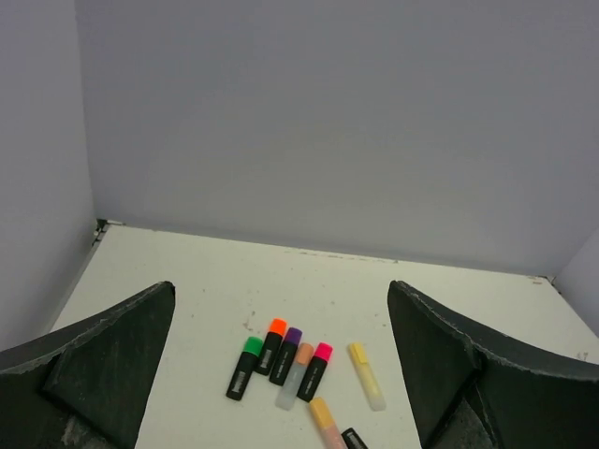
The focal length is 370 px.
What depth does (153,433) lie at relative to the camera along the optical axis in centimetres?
46.9

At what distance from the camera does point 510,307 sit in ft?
2.763

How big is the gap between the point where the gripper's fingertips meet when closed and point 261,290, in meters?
0.577

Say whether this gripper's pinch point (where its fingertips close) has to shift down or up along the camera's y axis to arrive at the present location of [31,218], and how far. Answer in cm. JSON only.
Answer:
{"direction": "up", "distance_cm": 3.8}

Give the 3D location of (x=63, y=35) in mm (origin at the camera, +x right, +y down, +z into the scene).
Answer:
(-359, -285, 535)

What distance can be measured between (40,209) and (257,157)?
1.212 ft

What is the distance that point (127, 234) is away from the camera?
75.5 centimetres

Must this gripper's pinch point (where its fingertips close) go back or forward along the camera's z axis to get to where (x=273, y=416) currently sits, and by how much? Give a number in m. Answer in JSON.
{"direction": "forward", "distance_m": 0.373}

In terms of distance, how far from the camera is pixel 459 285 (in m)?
0.864

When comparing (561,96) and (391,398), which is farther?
(561,96)

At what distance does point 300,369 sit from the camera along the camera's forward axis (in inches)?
22.72

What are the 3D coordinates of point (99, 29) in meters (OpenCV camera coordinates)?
(-0.325, -0.313, 0.570)

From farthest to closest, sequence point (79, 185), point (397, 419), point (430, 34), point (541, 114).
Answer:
point (541, 114) > point (79, 185) > point (430, 34) > point (397, 419)

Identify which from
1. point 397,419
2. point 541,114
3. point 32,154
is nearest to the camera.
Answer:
point 32,154

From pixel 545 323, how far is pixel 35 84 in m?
1.059

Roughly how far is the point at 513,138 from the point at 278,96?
485 mm

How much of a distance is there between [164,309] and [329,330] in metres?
0.564

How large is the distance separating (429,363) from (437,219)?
0.792 m

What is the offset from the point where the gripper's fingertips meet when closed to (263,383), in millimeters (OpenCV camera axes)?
(-56, 215, 410)

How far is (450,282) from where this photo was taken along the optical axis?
871 mm

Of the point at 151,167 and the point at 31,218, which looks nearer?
the point at 31,218

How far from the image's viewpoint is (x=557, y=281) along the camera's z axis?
1008 mm

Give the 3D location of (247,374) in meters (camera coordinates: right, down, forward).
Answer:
(-0.088, 0.223, 0.551)

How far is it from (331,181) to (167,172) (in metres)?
0.333

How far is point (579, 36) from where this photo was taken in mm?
631

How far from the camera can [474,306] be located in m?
0.819

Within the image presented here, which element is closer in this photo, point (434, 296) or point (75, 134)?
point (75, 134)
